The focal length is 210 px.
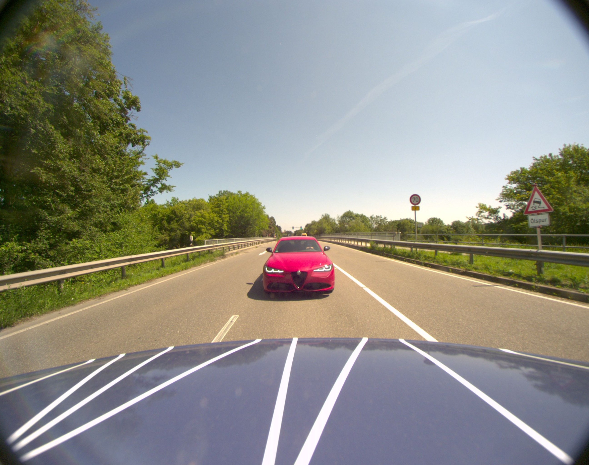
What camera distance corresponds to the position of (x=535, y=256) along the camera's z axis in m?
10.4

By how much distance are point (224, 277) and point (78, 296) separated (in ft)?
13.3

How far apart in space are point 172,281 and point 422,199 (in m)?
12.0

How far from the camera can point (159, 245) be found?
12.5 m

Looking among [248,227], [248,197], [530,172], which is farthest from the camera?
[248,227]

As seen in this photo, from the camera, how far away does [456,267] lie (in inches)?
309

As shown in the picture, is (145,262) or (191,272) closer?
(145,262)

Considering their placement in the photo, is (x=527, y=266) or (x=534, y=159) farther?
(x=534, y=159)

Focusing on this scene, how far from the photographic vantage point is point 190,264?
10857 mm

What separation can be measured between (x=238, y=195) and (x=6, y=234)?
52.0 meters

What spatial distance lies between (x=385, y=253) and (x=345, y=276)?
6.58 metres

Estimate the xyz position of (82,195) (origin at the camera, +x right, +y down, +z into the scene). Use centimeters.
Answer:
(-840, -156, 815)

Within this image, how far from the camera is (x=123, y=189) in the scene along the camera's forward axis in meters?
11.7

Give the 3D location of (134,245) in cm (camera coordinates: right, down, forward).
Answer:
(-797, 54, 1024)

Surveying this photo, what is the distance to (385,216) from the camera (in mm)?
69233

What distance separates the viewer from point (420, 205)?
10.7 meters

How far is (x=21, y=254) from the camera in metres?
6.25

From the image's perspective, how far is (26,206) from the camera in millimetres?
6753

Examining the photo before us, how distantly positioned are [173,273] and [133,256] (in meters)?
2.62

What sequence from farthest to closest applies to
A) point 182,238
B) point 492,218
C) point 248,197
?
point 248,197 → point 182,238 → point 492,218

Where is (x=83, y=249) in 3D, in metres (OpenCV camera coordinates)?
(-7.52, 0.51, 7.33)

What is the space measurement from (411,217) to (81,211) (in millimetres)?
82677
